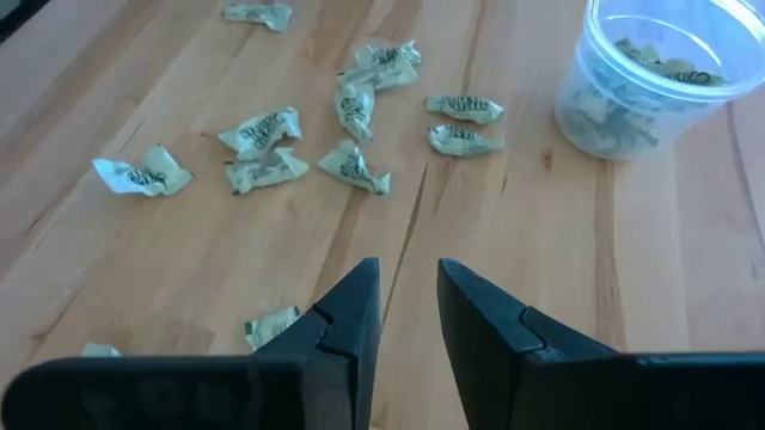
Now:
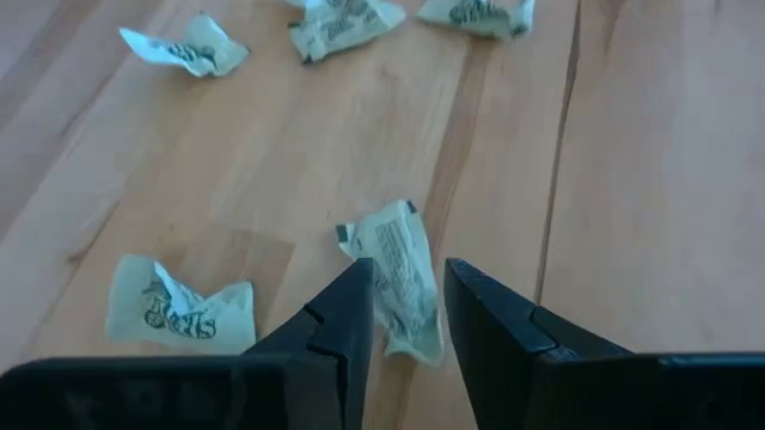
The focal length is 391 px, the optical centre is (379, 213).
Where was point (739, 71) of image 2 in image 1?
[507, 232]
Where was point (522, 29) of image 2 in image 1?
[381, 193]
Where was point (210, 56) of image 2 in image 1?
[162, 179]
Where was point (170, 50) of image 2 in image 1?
[131, 177]
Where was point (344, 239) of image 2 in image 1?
[250, 332]
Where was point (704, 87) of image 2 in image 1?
[486, 241]
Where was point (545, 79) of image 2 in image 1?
[395, 224]
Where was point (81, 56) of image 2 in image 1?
[50, 161]
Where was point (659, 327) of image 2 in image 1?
[434, 397]
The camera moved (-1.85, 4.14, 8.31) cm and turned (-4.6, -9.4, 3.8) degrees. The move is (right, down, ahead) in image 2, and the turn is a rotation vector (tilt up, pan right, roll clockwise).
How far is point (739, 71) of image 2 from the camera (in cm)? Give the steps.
Match in image 1: (507, 232)
Lens distortion: small
With the camera's turn undone = (507, 232) rotated by (4.6, 9.4, -3.8) degrees = (583, 189)
Disparity in x = 583 − 739 = -156 px
Pixels from centre = 583 − 379 = 204 px
Depth = (focal length × move right − pixels from centre × move ahead) / disparity = (391 × (-1.85) − 204 × 8.31) / (-156) = (-723.35 − 1695.24) / (-156) = -2418.59 / (-156) = 15.5 cm
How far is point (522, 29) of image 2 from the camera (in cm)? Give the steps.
Match in image 1: (381, 193)
Lens distortion: small
With the camera's turn undone = (381, 193) rotated by (4.6, 9.4, -3.8) degrees = (444, 159)
Disparity in y = 159 − 29 = 130 px
Pixels from centre = 159 − 213 = -54 px
Depth = (focal length × move down − pixels from centre × move ahead) / disparity = (391 × 4.14 − (-54) × 8.31) / 130 = (1618.74 − (-448.74)) / 130 = 2067.48 / 130 = 15.9 cm
